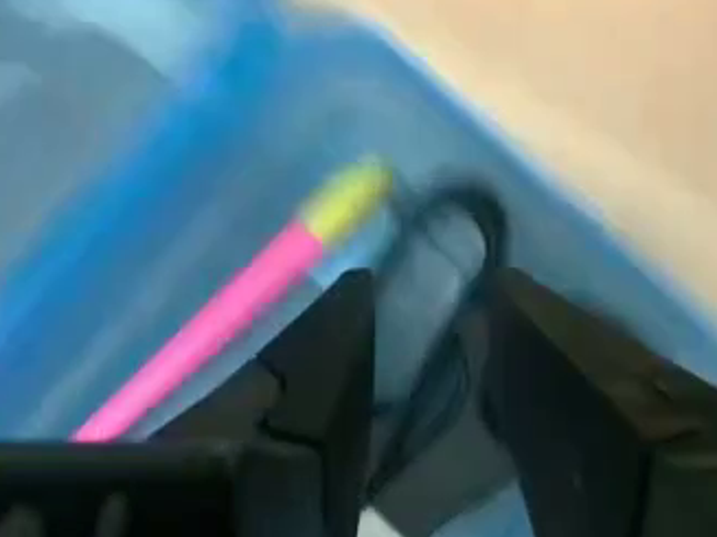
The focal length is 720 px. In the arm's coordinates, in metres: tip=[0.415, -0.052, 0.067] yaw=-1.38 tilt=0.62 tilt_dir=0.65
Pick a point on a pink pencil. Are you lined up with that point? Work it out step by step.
Pink pencil: at (222, 323)
Spot straight below the gripper: (489, 304)
Error right in the image ≈ -0.068 m
Error up in the image ≈ -0.004 m
Image right, in the arm's axes = (cos(yaw), sin(yaw)) = (cos(-1.38), sin(-1.38)) = (0.190, -0.982)
Image up, in the arm's axes = (-sin(yaw), cos(yaw)) = (0.982, 0.190)
Move = error right × image right + error up × image up = -0.068 × (0.190, -0.982) + (-0.004) × (0.982, 0.190) = (-0.017, 0.066) m
New position = tip + move = (0.415, -0.052) + (-0.017, 0.066) = (0.398, 0.014) m
Length of the move = √((-0.017)² + 0.066²) = 0.068 m
Lined up (within 0.02 m)? 0.068 ≥ 0.02, so no
